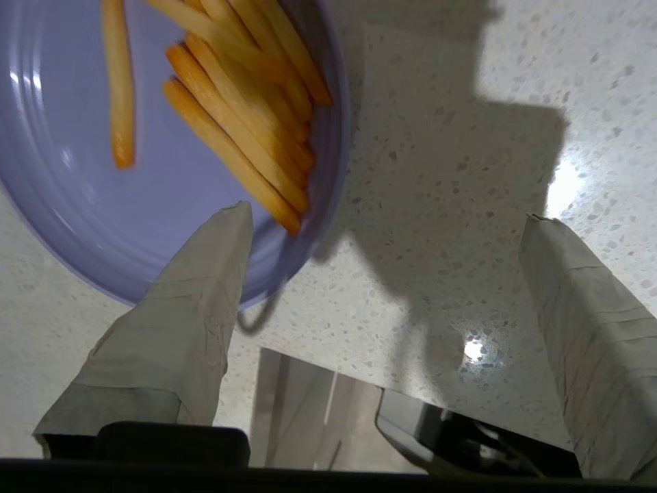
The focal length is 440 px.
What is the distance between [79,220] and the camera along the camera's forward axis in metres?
0.251

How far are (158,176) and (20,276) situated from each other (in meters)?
0.142

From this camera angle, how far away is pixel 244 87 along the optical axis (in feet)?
0.665

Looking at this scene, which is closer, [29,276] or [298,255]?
[298,255]

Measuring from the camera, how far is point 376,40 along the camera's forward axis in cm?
18.9

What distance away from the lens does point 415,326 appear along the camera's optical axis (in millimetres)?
228

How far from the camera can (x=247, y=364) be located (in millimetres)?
263

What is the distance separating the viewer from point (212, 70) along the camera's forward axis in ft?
0.671

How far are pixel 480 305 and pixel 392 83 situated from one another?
0.369ft

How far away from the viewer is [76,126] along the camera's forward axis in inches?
9.45

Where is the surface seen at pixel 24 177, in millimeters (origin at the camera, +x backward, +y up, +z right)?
(-244, 37, -163)

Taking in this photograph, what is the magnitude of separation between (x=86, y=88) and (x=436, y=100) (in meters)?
0.176

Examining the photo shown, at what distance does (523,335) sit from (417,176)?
9.4 centimetres

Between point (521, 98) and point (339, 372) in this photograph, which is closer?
point (521, 98)

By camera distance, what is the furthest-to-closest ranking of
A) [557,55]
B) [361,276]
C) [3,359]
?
[3,359] > [361,276] > [557,55]

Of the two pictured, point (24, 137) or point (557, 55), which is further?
point (24, 137)

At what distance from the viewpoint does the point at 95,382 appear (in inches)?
2.86

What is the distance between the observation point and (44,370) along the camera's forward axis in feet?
1.065

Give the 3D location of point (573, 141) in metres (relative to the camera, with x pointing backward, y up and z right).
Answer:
(-0.179, 0.044, 0.102)

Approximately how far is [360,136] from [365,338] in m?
0.106

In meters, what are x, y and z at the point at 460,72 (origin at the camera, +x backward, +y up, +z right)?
(-0.183, 0.073, 0.056)

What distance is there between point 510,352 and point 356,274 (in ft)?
0.282

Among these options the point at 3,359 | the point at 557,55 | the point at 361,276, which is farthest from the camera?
the point at 3,359
